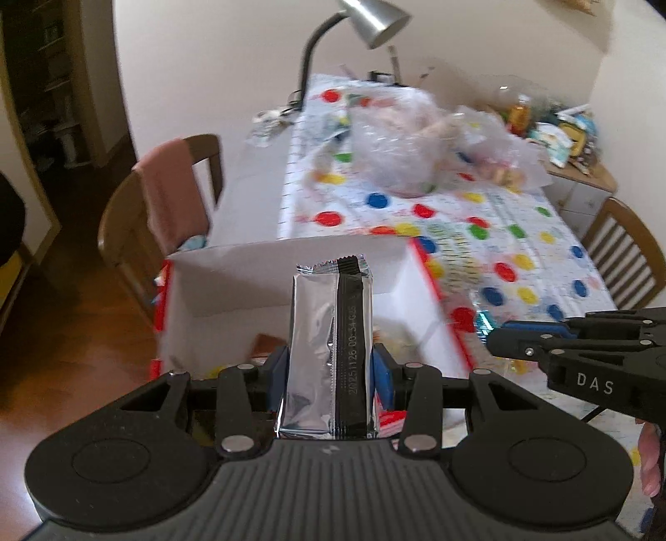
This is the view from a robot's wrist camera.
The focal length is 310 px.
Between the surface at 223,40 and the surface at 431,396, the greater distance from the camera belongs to the surface at 223,40.
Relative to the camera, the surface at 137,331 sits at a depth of 113 cm.
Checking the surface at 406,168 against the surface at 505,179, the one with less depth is the surface at 406,168.
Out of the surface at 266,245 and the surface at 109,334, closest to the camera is the surface at 266,245.
